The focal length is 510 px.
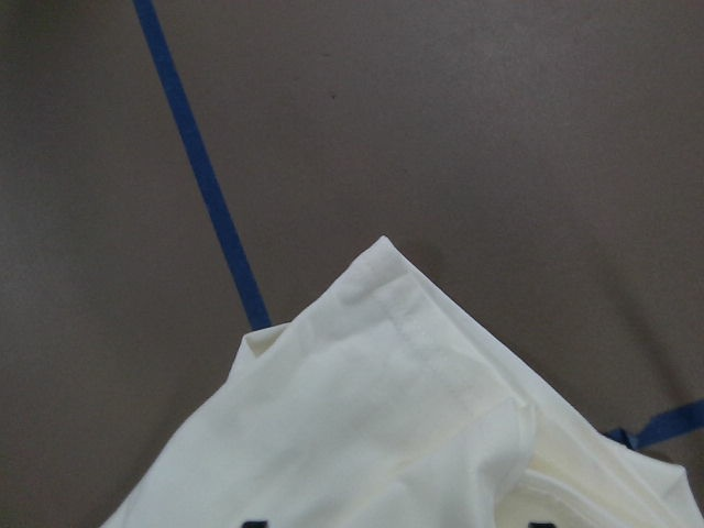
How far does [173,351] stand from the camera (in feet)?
0.804

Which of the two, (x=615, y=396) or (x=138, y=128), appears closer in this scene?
(x=615, y=396)

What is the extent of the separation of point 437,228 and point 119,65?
0.618 feet

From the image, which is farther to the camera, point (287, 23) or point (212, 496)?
point (287, 23)

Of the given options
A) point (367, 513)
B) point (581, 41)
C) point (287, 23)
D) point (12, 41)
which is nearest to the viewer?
point (367, 513)

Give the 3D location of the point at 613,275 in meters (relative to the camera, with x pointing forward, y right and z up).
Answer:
(0.207, 0.106, -0.005)

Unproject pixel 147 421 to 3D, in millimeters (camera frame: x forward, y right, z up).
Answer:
(244, -99, -77)

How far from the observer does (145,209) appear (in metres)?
0.256

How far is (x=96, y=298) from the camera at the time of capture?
257 mm

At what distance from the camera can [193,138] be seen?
10.02 inches

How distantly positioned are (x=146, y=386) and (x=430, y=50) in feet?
0.683

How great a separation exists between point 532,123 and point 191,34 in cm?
17.5

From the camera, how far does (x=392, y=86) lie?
0.235 meters

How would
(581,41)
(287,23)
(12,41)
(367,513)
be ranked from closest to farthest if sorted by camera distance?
(367,513) → (581,41) → (287,23) → (12,41)

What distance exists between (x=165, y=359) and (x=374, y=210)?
0.404 feet

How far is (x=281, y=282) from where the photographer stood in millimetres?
238

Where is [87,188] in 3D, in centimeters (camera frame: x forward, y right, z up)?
(26.4, -13.8, 3.8)

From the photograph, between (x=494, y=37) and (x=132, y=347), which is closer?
(x=494, y=37)

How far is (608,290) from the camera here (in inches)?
8.15

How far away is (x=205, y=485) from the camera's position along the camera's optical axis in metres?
0.211

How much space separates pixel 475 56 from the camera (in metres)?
0.228

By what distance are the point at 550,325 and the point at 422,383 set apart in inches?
2.30
